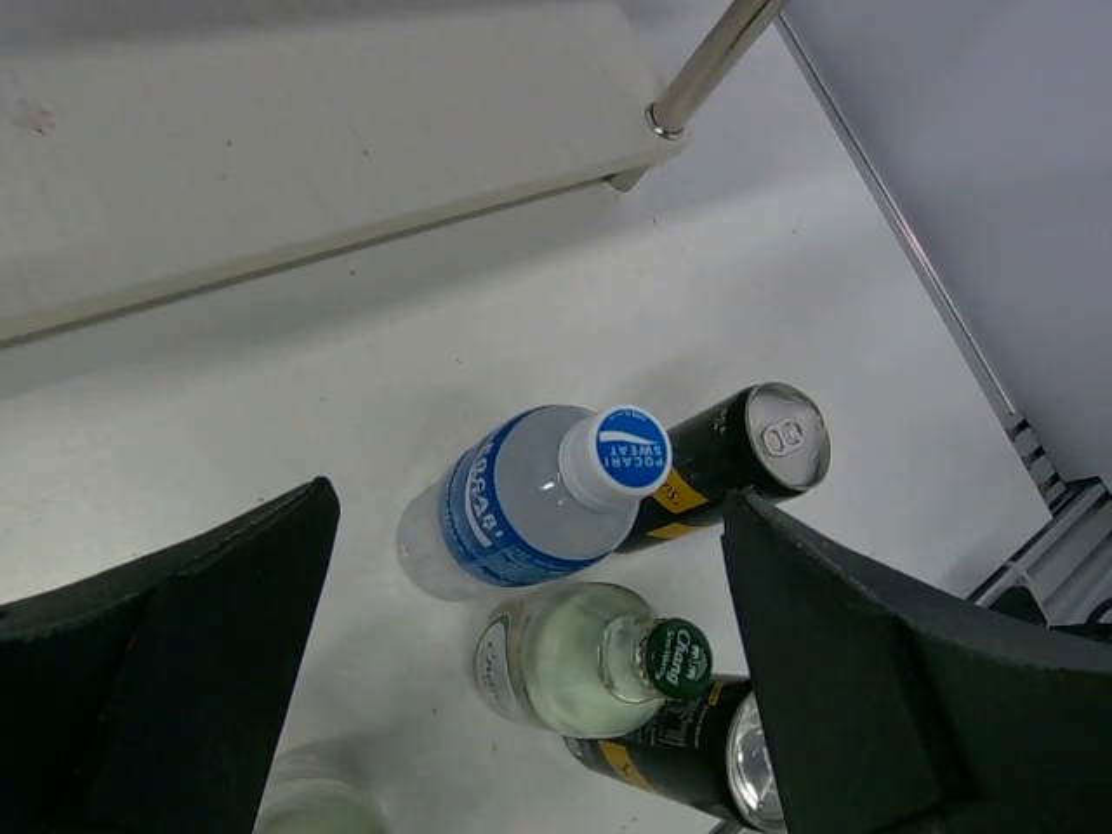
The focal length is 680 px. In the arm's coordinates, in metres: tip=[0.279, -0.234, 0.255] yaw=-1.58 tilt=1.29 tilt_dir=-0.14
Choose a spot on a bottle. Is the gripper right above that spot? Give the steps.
Bottle: pixel (542, 496)
Spot straight below the gripper: (353, 609)
Gap right in the picture ~ 0.034 m
Gap up in the picture ~ 0.023 m
Picture right, in the arm's axes = (cos(yaw), sin(yaw)) = (cos(-1.58), sin(-1.58)) = (-0.009, -1.000)
Picture up, in the arm's axes = (-sin(yaw), cos(yaw)) = (1.000, -0.009)
Move = gap right * picture right + gap up * picture up = 0.034 * (-0.009, -1.000) + 0.023 * (1.000, -0.009) = (0.023, -0.034) m
New position = tip + move = (0.279, -0.234) + (0.023, -0.034) = (0.302, -0.268) m
Distance to move = sqrt(0.023**2 + (-0.034)**2) = 0.041 m
Lined up (within 0.02 m)? 0.041 >= 0.02, so no
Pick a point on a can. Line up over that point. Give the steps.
Can: pixel (761, 442)
Spot straight below the gripper: (353, 609)
Gap right in the picture ~ 0.147 m
Gap up in the picture ~ 0.067 m
Picture right, in the arm's axes = (cos(yaw), sin(yaw)) = (cos(-1.58), sin(-1.58)) = (-0.009, -1.000)
Picture up, in the arm's axes = (-sin(yaw), cos(yaw)) = (1.000, -0.009)
Move = gap right * picture right + gap up * picture up = 0.147 * (-0.009, -1.000) + 0.067 * (1.000, -0.009) = (0.066, -0.148) m
New position = tip + move = (0.279, -0.234) + (0.066, -0.148) = (0.345, -0.382) m
Distance to move = sqrt(0.066**2 + (-0.148)**2) = 0.162 m
Lined up already (within 0.02 m)? 0.162 >= 0.02, so no
